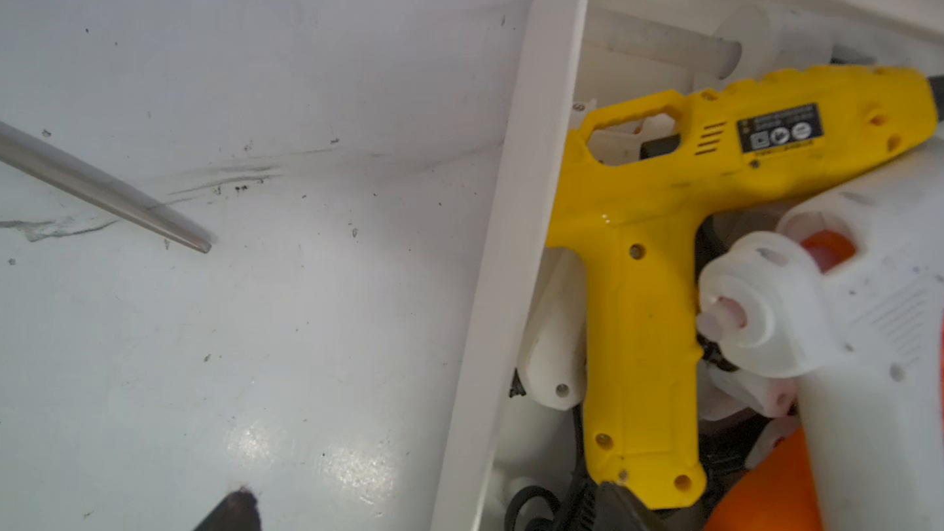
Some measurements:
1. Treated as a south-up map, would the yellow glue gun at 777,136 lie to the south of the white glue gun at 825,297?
yes
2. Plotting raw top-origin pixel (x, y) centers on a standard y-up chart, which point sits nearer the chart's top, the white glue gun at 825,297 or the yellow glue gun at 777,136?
the white glue gun
